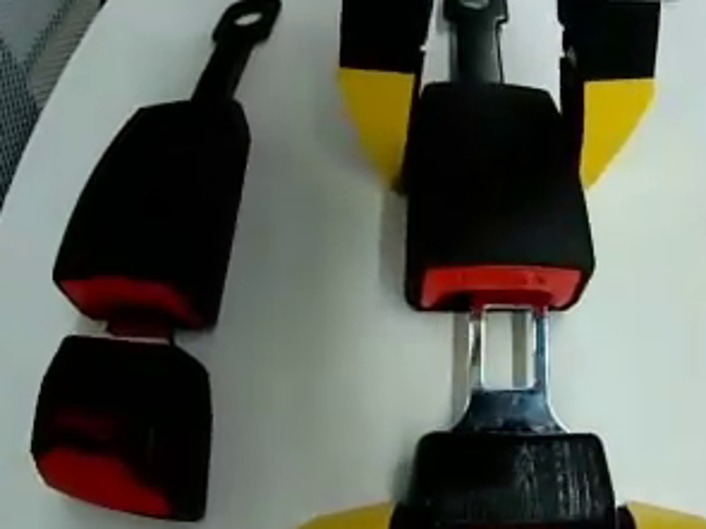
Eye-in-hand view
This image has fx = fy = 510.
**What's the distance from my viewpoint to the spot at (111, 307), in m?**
Around 0.137 meters.

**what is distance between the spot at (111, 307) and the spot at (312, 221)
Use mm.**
Around 71 millimeters.

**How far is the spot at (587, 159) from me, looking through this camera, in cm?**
Around 13.6 centimeters.

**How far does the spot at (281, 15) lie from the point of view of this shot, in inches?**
Around 8.7 inches.

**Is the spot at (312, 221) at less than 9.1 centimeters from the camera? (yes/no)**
No.

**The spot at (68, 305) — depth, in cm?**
Around 16.6 centimeters.

